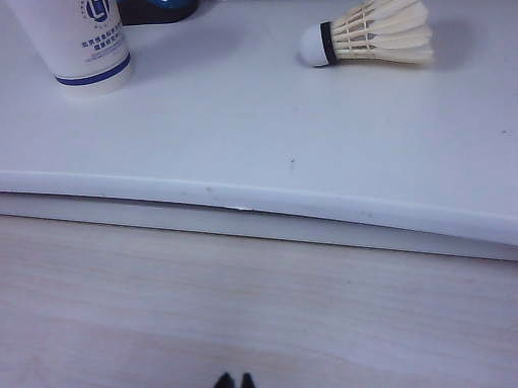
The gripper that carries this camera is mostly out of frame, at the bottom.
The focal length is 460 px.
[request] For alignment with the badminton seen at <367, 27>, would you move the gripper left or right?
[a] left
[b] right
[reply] [b]
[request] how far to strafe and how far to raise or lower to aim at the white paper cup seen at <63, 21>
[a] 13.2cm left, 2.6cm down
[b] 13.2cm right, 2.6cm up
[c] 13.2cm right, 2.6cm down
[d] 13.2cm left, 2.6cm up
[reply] [d]
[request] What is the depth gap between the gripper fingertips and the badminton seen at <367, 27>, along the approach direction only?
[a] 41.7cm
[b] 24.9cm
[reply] [b]
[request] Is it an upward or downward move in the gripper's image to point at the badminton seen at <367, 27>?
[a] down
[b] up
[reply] [b]
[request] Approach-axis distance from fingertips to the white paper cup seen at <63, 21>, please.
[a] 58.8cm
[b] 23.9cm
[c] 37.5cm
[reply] [b]
